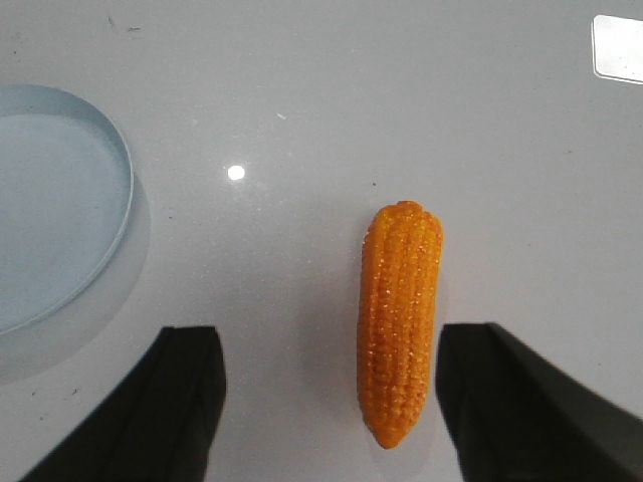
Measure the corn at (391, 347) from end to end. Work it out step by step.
Real size ≈ 13.8 cm
Endpoints: (382, 447), (406, 201)
Size in the image = √((406 − 382)² + (447 − 201)²) = 247 px
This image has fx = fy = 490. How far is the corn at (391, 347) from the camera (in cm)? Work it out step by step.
Depth = focal length × real size / size in the image = 490 × 13.8 / 247 = 27.4 cm
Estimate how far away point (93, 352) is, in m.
0.30
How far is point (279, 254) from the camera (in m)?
0.33
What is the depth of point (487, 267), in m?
0.32
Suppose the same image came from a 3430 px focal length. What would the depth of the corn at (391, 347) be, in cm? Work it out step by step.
Depth = focal length × real size / size in the image = 3430 × 13.8 / 247 = 191.6 cm
